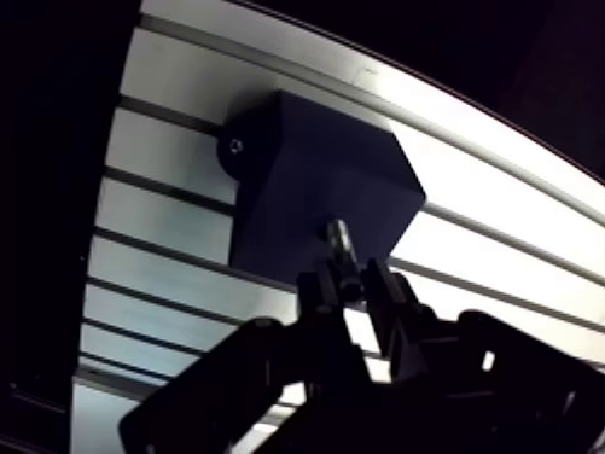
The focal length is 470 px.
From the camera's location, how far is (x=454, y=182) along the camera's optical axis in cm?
29.3

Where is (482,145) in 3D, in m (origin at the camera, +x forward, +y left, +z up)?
(0.280, -0.116, 0.052)

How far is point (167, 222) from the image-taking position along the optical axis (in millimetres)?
299

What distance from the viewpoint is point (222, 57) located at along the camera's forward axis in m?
0.238

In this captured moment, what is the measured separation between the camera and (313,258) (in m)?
0.232

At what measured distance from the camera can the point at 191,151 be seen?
270 mm

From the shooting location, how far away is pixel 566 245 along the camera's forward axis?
33.3 centimetres

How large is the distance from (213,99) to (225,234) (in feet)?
0.313

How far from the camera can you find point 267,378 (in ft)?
0.422

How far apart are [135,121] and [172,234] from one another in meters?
0.085

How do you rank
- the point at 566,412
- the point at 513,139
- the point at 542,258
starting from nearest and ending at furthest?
1. the point at 566,412
2. the point at 513,139
3. the point at 542,258

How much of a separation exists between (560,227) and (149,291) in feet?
1.055

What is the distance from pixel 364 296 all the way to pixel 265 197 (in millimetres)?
67

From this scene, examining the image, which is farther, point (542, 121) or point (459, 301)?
point (459, 301)

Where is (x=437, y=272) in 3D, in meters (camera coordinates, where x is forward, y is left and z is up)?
(0.344, -0.104, -0.034)

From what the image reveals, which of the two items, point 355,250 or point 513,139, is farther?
point 513,139

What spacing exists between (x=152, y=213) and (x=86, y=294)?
10.3 centimetres

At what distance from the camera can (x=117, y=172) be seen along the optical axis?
0.278 metres

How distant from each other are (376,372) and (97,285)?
0.840ft

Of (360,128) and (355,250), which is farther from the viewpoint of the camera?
(360,128)

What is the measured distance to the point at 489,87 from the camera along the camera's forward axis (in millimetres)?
278

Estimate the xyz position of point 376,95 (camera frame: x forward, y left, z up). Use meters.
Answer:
(0.258, -0.043, 0.075)

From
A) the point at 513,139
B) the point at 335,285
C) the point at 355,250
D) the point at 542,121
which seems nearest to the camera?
the point at 335,285
